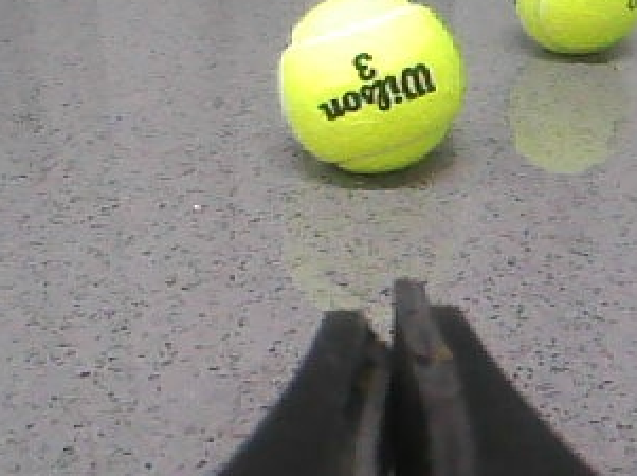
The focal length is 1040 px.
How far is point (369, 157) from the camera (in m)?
0.382
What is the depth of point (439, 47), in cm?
38.2
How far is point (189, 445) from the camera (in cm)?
25.4
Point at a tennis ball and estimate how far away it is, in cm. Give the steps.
Position in the image: (369, 72)
Endpoints: (280, 81), (464, 81)
Size in the image = 464 - 280 = 184 px
Actual size ≈ 6.9 cm
Distance from the camera = focal length · actual size / size in the image = 1040 · 6.9 / 184 = 39.0 cm
